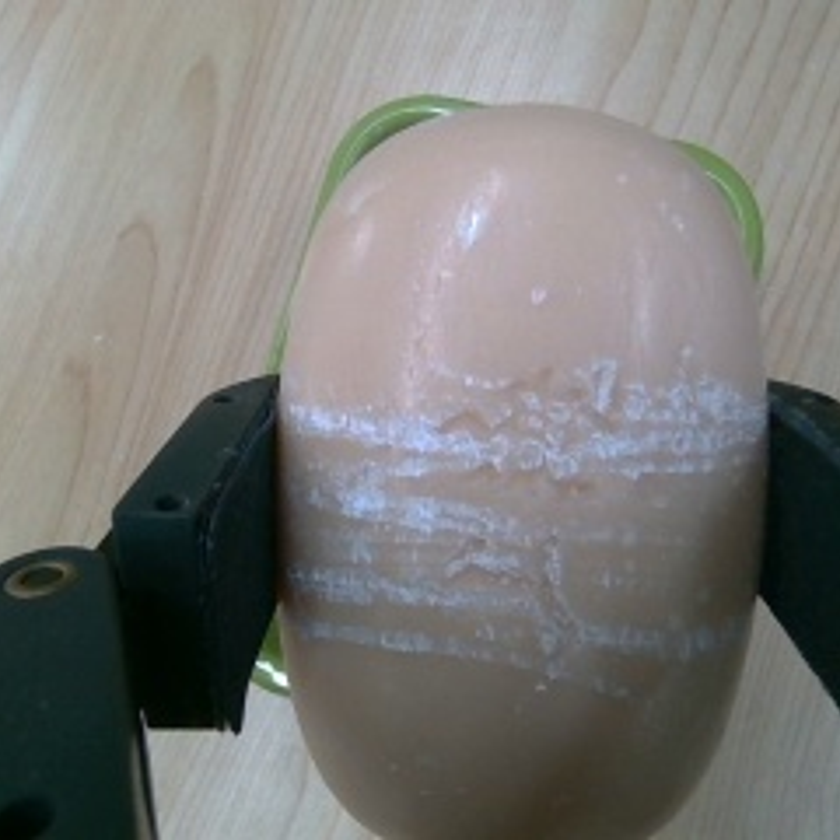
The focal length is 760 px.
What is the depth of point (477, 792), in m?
0.08
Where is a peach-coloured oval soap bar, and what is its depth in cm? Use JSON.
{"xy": [523, 411], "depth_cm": 7.3}
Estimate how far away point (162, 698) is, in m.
0.07
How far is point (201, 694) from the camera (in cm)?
7.0
